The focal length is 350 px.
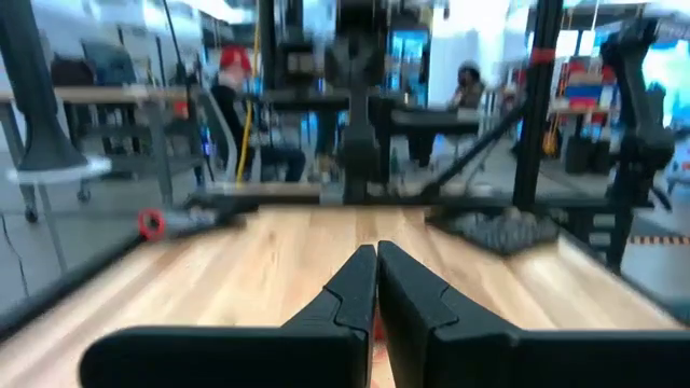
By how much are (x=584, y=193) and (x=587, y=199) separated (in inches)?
2.08

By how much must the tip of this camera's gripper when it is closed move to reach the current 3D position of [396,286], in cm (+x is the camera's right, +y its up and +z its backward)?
(0.1, -0.2, 2.6)

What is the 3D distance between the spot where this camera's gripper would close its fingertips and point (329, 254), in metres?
0.46

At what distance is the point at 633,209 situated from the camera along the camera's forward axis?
74.7 centimetres

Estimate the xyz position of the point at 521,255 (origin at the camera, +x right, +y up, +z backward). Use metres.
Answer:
(0.275, -0.092, -0.551)

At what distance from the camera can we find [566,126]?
432.7cm

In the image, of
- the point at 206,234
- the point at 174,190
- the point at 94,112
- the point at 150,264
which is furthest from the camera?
the point at 94,112

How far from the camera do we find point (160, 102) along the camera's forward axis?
2.66 meters

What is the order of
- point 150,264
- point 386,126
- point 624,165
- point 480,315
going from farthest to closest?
point 386,126
point 624,165
point 150,264
point 480,315

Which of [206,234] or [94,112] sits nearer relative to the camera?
[206,234]

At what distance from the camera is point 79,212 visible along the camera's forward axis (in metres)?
3.07

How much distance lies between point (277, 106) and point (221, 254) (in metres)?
0.70

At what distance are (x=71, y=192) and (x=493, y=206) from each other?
434.1 centimetres

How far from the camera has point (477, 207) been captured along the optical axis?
74.2 cm

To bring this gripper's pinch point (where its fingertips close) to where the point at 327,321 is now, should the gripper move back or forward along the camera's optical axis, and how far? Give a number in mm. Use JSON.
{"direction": "back", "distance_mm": 51}

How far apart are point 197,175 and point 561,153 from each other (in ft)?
14.19

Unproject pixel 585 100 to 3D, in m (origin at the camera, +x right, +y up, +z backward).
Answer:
(2.883, 1.174, -4.190)

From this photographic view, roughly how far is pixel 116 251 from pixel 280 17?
861 mm

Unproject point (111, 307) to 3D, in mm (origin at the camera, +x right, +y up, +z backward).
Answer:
(-289, -135, -423)

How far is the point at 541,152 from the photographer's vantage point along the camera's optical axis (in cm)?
72.7

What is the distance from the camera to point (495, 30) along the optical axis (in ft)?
12.19

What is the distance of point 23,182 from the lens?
1552 millimetres

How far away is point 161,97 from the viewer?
8.669 feet

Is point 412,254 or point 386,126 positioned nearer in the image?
point 412,254

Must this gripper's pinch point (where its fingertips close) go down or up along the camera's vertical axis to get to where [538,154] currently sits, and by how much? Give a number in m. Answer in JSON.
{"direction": "up", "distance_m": 0.109}

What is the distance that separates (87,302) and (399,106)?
104.4 cm

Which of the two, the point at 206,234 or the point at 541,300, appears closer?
the point at 541,300
